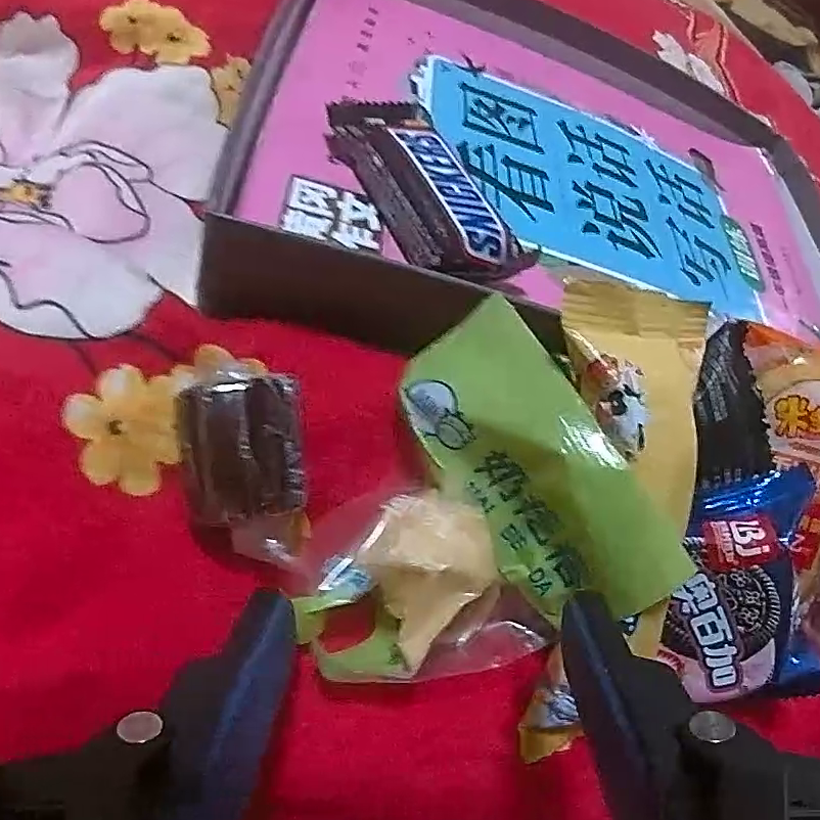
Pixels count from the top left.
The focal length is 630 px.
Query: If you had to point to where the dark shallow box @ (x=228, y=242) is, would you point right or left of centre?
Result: left
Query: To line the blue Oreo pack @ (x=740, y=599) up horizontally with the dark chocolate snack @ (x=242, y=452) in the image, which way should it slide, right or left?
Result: left
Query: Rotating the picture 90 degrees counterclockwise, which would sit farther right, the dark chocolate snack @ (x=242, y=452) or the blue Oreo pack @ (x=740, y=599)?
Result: the blue Oreo pack
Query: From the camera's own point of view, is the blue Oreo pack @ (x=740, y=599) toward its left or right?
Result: right
